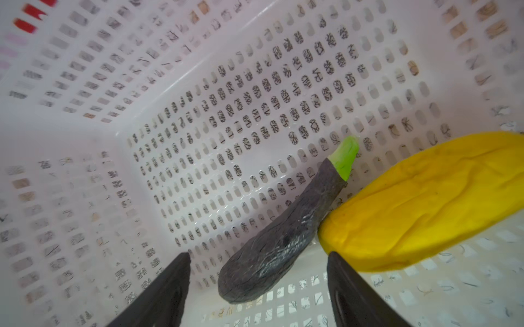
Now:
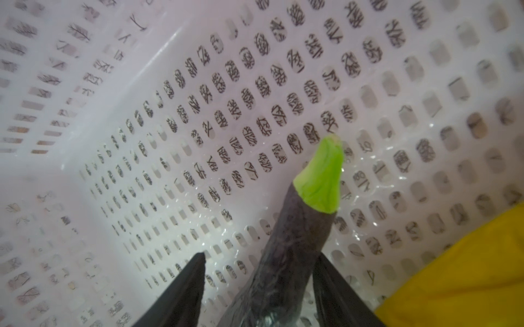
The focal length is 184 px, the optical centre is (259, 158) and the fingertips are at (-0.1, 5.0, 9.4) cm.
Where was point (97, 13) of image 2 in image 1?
[165, 43]
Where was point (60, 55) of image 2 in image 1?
[140, 65]
